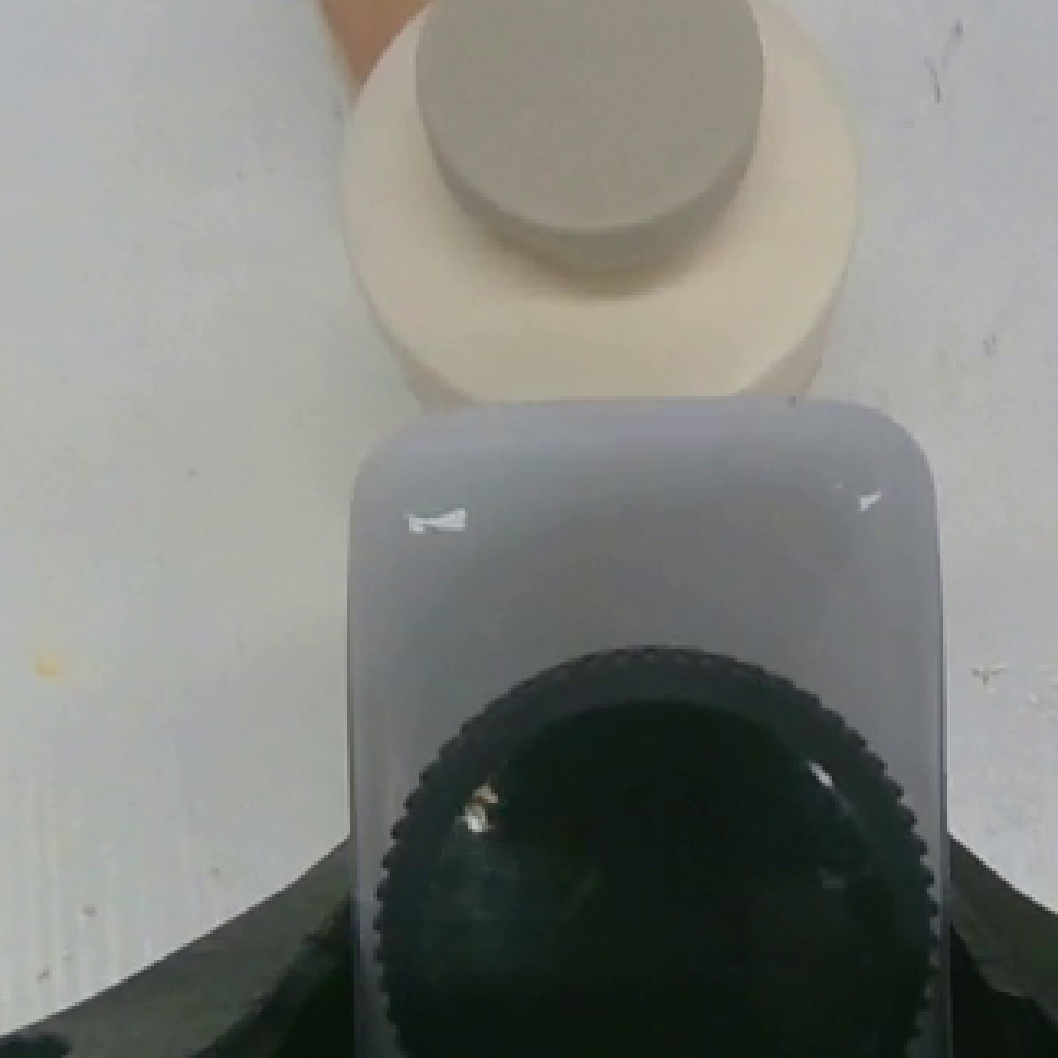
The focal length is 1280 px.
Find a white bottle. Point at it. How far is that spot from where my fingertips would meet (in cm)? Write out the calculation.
Where the fingertips would meet: pixel (657, 819), depth ≈ 14.9 cm
White bottle: pixel (604, 168), depth ≈ 14.1 cm
Ahead = object depth − fingertip depth = 14.1 − 14.9 = -0.8 cm
Right of the fingertips ≈ -0.6 cm
Down from the fingertips ≈ -7.3 cm
Distance = √(ahead² + right² + down²) = √((-0.8)² + (-0.6)² + (-7.3)²) = 7.4 cm
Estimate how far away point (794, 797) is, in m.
0.09
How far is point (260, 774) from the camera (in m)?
0.28
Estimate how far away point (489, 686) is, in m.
0.10
